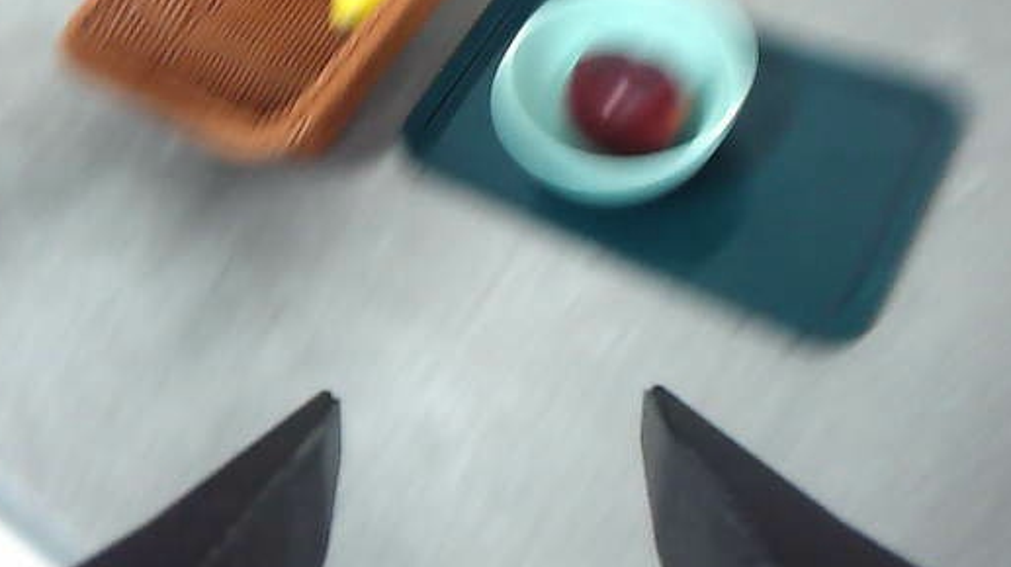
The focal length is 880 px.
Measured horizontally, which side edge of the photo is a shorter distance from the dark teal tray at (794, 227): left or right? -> Right.
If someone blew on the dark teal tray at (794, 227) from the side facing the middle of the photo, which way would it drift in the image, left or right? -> Right.
